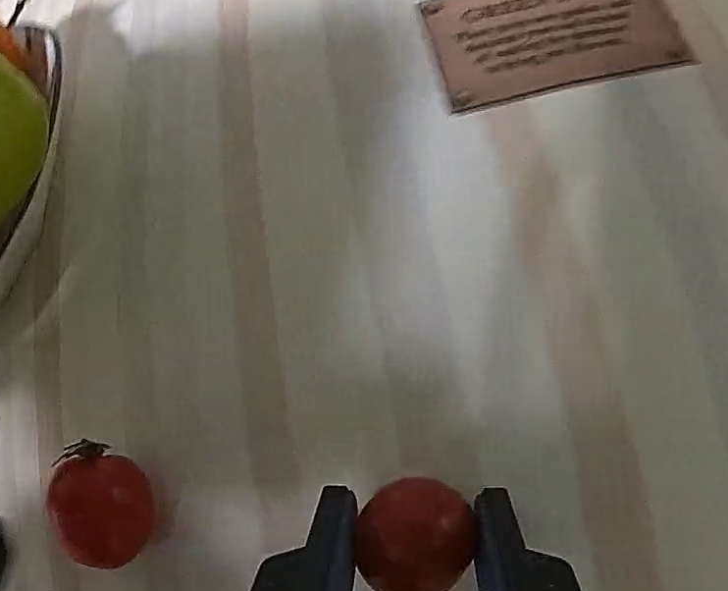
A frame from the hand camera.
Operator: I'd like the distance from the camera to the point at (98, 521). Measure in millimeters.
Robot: approximately 129 mm
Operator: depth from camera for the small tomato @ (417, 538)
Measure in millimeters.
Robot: approximately 104 mm
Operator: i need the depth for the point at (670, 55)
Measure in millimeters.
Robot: approximately 143 mm
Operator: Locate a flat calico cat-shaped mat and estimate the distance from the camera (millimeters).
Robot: flat calico cat-shaped mat not found
